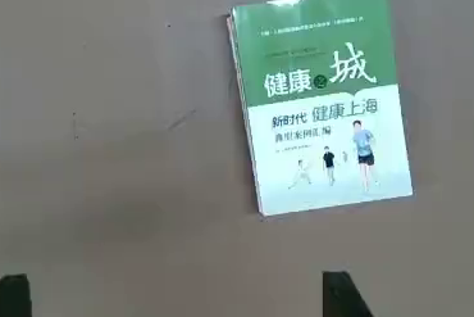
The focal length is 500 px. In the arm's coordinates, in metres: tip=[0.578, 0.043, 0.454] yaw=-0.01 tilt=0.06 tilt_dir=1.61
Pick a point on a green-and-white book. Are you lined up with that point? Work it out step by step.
Green-and-white book: at (322, 99)
Where the gripper would land: (203, 126)
Gap right in the picture ≈ 0.135 m
Gap up in the picture ≈ 0.032 m
Picture right, in the arm's axes = (cos(yaw), sin(yaw)) = (cos(-0.01), sin(-0.01)) = (1.000, -0.010)
Picture up, in the arm's axes = (-sin(yaw), cos(yaw)) = (0.010, 1.000)
Move = gap right × picture right + gap up × picture up = 0.135 × (1.000, -0.010) + 0.032 × (0.010, 1.000) = (0.135, 0.031) m
Goal = tip + move = (0.578, 0.043) + (0.135, 0.031) = (0.713, 0.074) m
Length of the move = √(0.135² + 0.031²) = 0.139 m
Lined up (within 0.02 m)? 0.139 ≥ 0.02, so no
